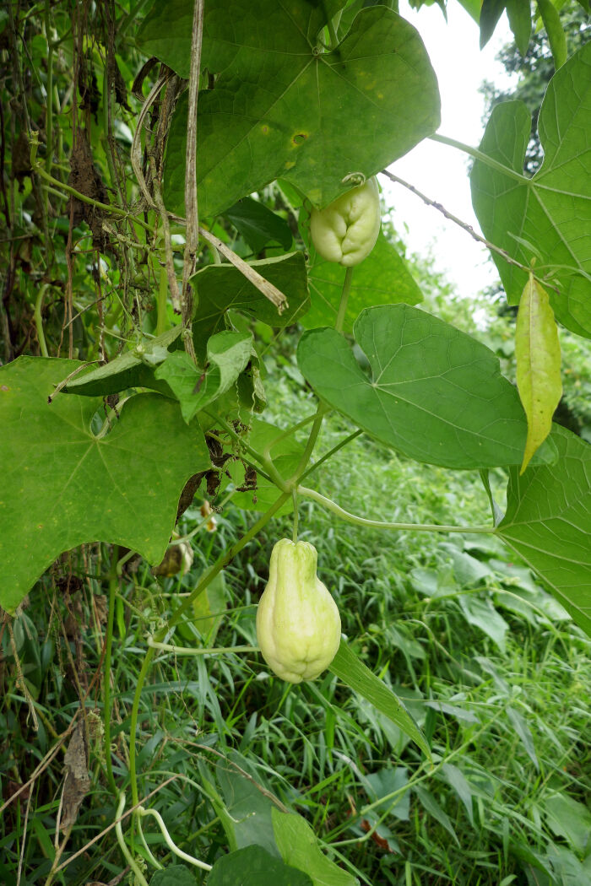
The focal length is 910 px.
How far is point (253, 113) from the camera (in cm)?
75.4
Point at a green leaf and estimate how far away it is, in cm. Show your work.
Pixel: (420, 388)
Edge pixels: (305, 333), (553, 452)
Apparent span = √((553 − 305)² + (452 − 333)²) = 275 px
Actual span ≈ 20.7 cm
Depth = focal length × actual span ÷ apparent span = 910 × 20.7 ÷ 275 = 68.5 cm
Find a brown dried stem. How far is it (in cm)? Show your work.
Pixel: (458, 223)
Edge pixels: (382, 170), (554, 288)
Apparent span = √((554 − 382)² + (288 − 170)²) = 209 px
Actual span ≈ 17.2 cm
Depth = focal length × actual span ÷ apparent span = 910 × 17.2 ÷ 209 = 74.9 cm
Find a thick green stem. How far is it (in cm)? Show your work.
Pixel: (381, 524)
Edge pixels: (298, 494), (493, 532)
Apparent span = √((493 − 298)² + (532 − 494)²) = 199 px
Actual span ≈ 17.4 cm
Depth = focal length × actual span ÷ apparent span = 910 × 17.4 ÷ 199 = 79.6 cm
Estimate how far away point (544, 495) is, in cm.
86.3
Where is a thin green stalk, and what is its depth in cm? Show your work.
Pixel: (177, 618)
Edge pixels: (132, 796), (284, 493)
Apparent span = √((284 − 132)² + (796 − 493)²) = 339 px
Actual span ≈ 31.7 cm
Depth = focal length × actual span ÷ apparent span = 910 × 31.7 ÷ 339 = 85.1 cm
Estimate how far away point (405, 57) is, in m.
0.729
